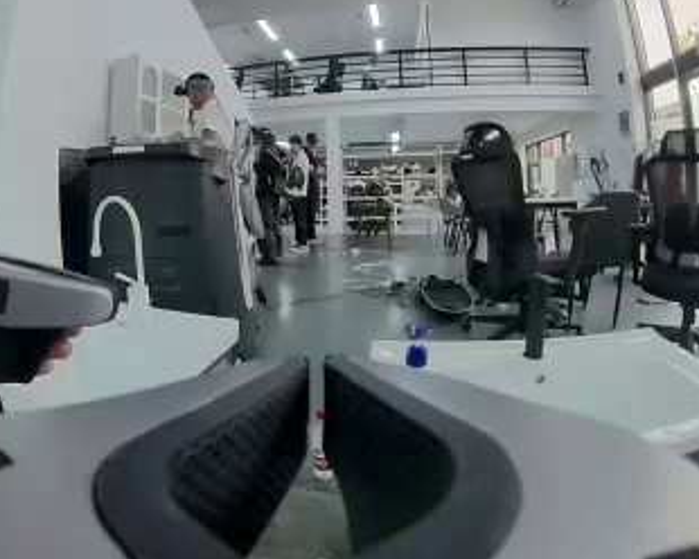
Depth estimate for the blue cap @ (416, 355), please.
0.477m.
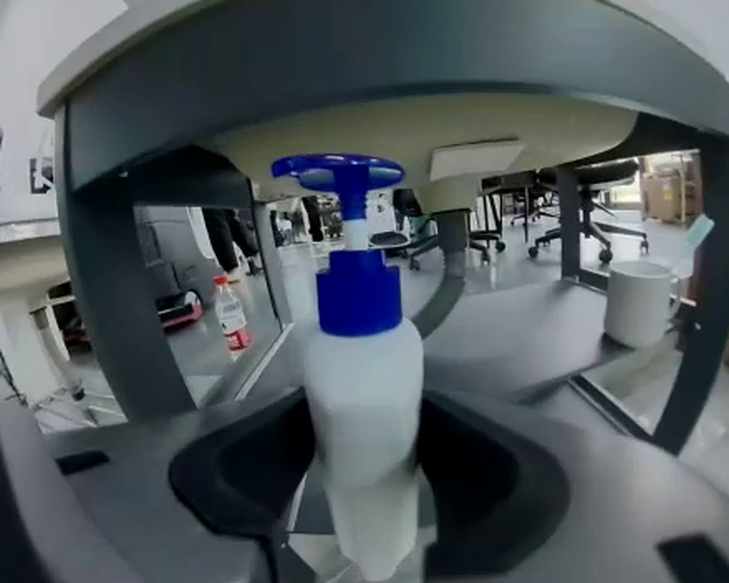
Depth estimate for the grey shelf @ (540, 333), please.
0.322m.
